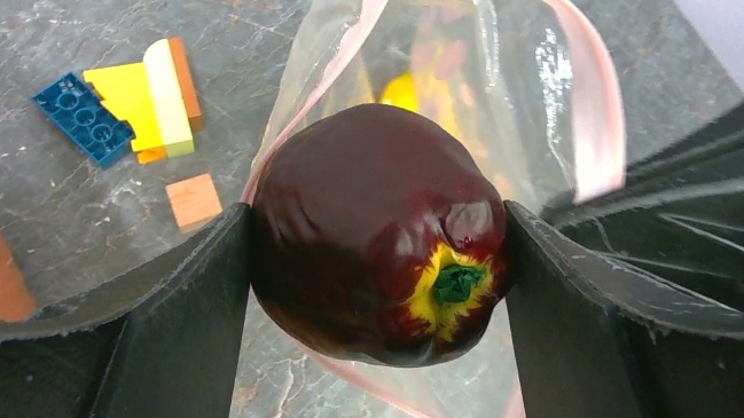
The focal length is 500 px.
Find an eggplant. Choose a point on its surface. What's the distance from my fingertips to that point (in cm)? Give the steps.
Where the fingertips would meet: at (378, 216), depth ≈ 14.9 cm
Eggplant: at (382, 278), depth ≈ 10.3 cm
Forward = object depth - fingertip depth = 10.3 - 14.9 = -4.6 cm
Right of the fingertips ≈ 0.1 cm
Down from the fingertips ≈ 0.7 cm
Distance = √(forward² + right² + down²) = √((-4.6)² + 0.1² + 0.7²) = 4.7 cm
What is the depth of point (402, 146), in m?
0.123
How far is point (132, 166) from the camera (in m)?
0.354
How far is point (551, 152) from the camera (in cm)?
16.7
